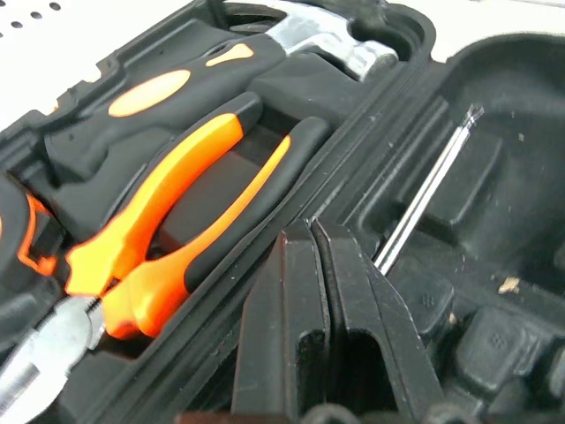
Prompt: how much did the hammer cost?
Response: can't tell from the photo

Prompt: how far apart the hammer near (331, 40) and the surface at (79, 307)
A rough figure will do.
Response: 6 inches

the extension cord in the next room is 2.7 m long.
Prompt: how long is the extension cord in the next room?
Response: 2.7 m

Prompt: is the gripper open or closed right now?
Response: closed, or very nearly

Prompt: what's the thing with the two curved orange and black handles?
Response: it's a pair of pliers.

